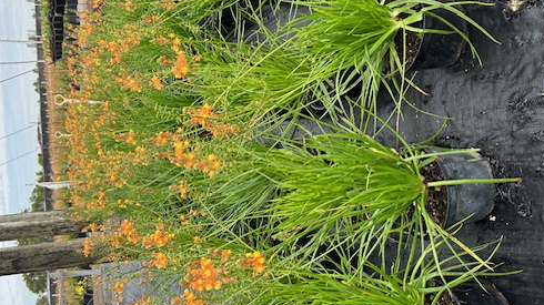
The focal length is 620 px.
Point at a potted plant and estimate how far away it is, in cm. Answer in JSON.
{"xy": [368, 193], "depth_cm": 110.0}
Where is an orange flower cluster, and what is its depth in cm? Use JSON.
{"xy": [185, 153], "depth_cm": 135.5}
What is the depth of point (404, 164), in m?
1.118
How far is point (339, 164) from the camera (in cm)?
118.0
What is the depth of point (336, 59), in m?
1.193
